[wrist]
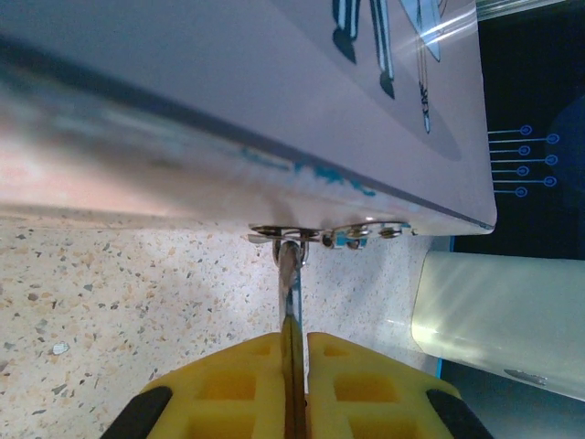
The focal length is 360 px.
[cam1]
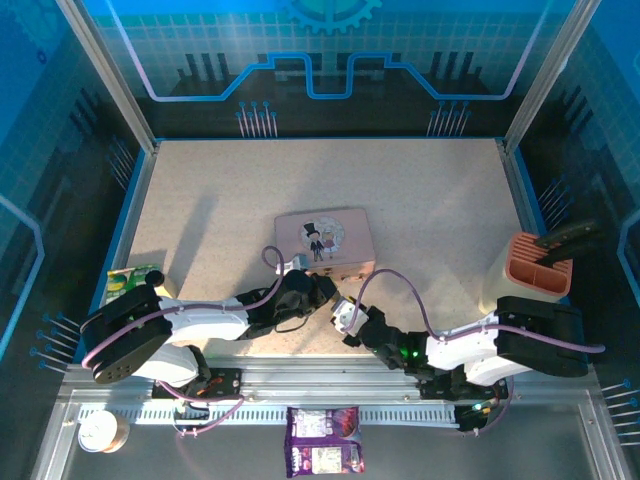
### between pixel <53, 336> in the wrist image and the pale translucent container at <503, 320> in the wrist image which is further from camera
the pale translucent container at <503, 320> in the wrist image

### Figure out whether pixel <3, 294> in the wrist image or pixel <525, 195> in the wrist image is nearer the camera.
pixel <3, 294> in the wrist image

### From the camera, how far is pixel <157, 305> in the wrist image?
~145 mm

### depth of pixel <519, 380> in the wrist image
~404 mm

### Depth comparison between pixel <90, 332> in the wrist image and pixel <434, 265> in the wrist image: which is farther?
pixel <434, 265> in the wrist image

